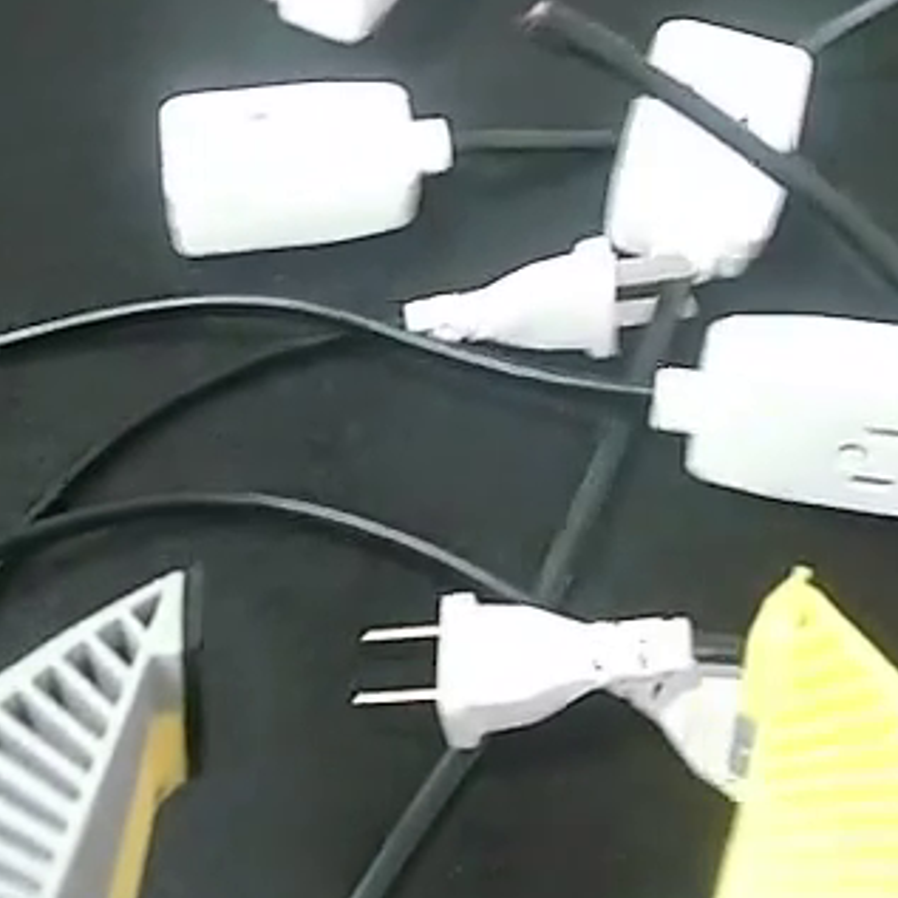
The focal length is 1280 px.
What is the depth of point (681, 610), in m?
0.214
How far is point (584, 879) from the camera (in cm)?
19.6
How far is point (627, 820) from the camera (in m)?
0.199
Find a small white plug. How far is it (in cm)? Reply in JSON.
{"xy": [851, 415], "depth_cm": 20.8}
